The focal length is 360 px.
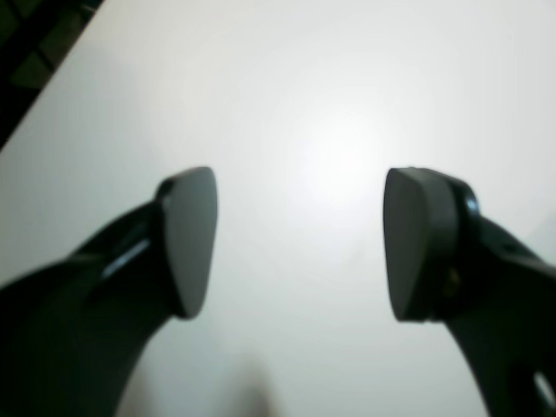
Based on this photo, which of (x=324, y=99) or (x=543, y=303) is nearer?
(x=543, y=303)

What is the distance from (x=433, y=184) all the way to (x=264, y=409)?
18.9 centimetres

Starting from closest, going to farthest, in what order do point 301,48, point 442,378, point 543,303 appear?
point 543,303, point 442,378, point 301,48

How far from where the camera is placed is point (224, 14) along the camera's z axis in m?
0.312

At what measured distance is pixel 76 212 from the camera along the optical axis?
0.850 feet

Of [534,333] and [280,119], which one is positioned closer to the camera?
[534,333]

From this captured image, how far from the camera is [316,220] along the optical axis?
0.253 meters

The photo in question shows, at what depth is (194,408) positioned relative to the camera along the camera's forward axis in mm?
217

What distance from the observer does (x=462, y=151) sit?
0.866 feet

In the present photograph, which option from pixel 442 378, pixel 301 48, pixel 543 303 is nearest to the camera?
pixel 543 303

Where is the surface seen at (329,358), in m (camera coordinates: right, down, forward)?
(0.033, 0.094, 0.224)

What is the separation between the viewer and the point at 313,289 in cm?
23.8

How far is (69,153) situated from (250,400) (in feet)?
0.700

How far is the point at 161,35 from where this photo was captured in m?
0.307

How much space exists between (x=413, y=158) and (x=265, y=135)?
11.2 cm

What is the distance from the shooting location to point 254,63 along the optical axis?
11.64 inches

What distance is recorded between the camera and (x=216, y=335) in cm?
23.0

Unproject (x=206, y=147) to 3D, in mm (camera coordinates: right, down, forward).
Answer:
(-52, -46, 273)

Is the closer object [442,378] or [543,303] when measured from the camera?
[543,303]

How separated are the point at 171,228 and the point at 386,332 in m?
0.187

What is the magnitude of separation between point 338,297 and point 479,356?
162 millimetres

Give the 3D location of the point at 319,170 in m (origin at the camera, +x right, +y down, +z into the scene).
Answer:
(0.031, -0.028, 0.264)

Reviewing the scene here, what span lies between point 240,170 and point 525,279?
22.0 cm
